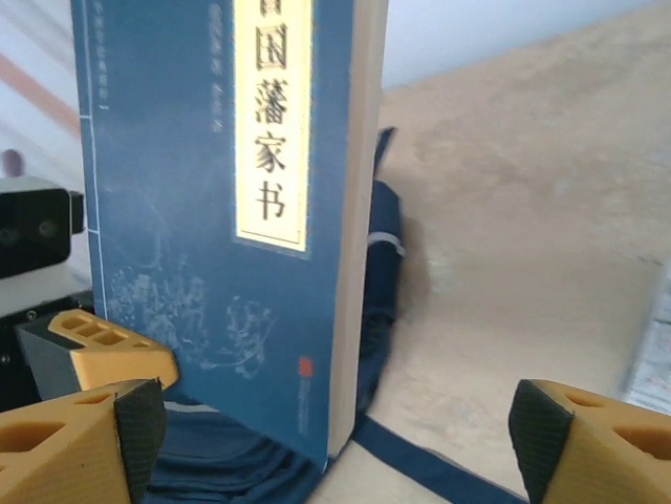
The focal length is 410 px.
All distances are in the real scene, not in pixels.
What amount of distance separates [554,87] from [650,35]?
94 mm

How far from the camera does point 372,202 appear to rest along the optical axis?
1.483 feet

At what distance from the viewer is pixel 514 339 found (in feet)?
1.076

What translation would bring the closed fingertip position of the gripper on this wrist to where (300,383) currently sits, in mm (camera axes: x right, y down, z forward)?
(-12, 13, 50)

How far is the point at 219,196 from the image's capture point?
0.479 feet

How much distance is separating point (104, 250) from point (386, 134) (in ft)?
1.657

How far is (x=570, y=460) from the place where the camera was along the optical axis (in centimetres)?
7.2

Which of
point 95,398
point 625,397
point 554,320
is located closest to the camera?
point 95,398

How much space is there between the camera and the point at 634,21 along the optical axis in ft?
1.458

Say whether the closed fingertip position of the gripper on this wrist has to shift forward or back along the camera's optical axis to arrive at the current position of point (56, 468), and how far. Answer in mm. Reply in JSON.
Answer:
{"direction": "back", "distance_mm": 32}

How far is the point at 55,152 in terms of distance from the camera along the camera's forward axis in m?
0.698

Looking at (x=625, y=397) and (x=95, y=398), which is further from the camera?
(x=625, y=397)

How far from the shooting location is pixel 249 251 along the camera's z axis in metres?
0.144

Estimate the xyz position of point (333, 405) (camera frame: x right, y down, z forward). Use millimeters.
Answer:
(0, 53, 140)

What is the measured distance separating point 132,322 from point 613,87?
0.476m

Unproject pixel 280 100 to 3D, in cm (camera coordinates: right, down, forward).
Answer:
(-1.6, -4.6, 12.6)

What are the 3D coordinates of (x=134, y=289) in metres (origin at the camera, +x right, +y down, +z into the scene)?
(-0.087, 0.017, 0.180)

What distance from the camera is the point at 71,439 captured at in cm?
6.5

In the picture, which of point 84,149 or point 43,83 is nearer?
point 84,149

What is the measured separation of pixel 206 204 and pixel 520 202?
1.119ft

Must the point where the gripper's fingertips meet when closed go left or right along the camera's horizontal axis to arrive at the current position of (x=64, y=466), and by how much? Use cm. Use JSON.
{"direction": "left", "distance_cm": 4.2}

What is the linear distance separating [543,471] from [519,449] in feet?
0.033

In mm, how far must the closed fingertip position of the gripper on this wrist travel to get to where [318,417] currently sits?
55

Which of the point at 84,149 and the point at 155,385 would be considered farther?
the point at 84,149

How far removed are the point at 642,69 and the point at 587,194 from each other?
0.508ft

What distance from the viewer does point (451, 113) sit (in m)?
0.551

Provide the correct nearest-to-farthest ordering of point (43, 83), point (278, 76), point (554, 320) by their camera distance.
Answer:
1. point (278, 76)
2. point (554, 320)
3. point (43, 83)
